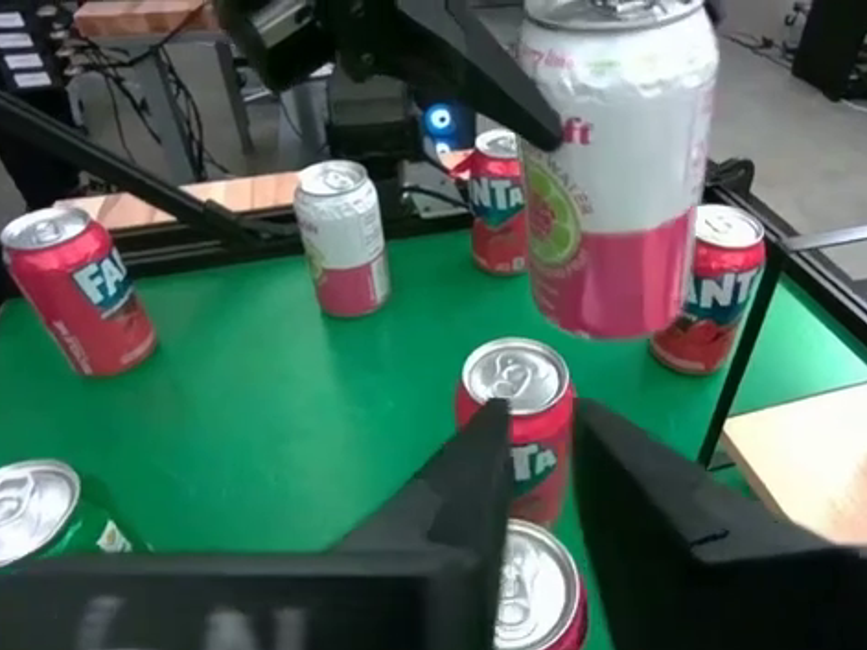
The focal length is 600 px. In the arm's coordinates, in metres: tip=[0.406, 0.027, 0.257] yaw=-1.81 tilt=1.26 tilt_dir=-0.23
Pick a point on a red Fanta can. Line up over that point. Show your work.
Red Fanta can: at (693, 343)
Spot straight below the gripper: below the image
Error right in the image ≈ 0.131 m
Error up in the image ≈ 0.272 m
Image right, in the arm's axes = (cos(yaw), sin(yaw)) = (cos(-1.81), sin(-1.81)) = (-0.237, -0.972)
Image up, in the arm's axes = (-sin(yaw), cos(yaw)) = (0.972, -0.237)
Move = error right × image right + error up × image up = 0.131 × (-0.237, -0.972) + 0.272 × (0.972, -0.237) = (0.233, -0.192) m
Target = tip + move = (0.406, 0.027) + (0.233, -0.192) = (0.639, -0.165) m
Length of the move = √(0.233² + (-0.192)²) = 0.302 m
Already lined up (within 0.02 m)? 0.302 ≥ 0.02, so no
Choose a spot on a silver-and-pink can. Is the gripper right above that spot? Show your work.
Silver-and-pink can: at (337, 205)
Spot straight below the gripper: below the image
Error right in the image ≈ -0.132 m
Error up in the image ≈ 0.338 m
Image right, in the arm's axes = (cos(yaw), sin(yaw)) = (cos(-1.81), sin(-1.81)) = (-0.237, -0.972)
Image up, in the arm's axes = (-sin(yaw), cos(yaw)) = (0.972, -0.237)
Move = error right × image right + error up × image up = -0.132 × (-0.237, -0.972) + 0.338 × (0.972, -0.237) = (0.360, 0.048) m
Target = tip + move = (0.406, 0.027) + (0.360, 0.048) = (0.766, 0.075) m
Length of the move = √(0.360² + 0.048²) = 0.363 m
Lined up (within 0.02 m)? 0.363 ≥ 0.02, so no
